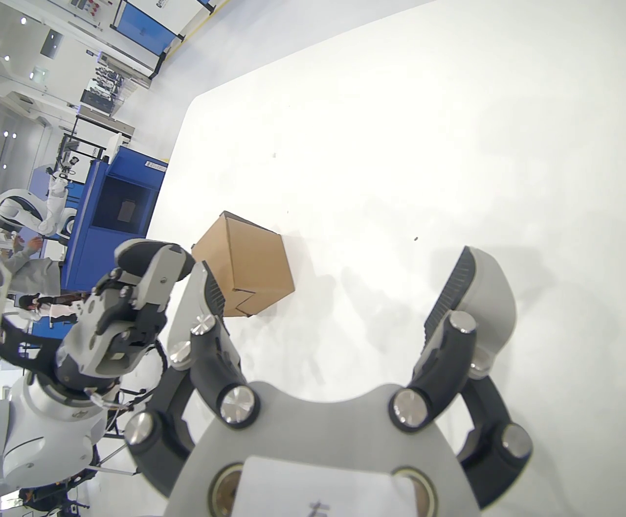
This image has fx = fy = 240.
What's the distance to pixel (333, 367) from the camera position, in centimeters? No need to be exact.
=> 22
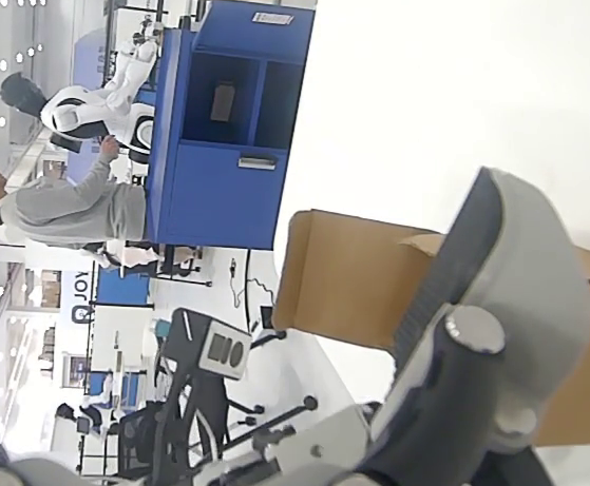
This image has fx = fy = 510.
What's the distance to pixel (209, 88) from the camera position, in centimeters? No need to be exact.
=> 143
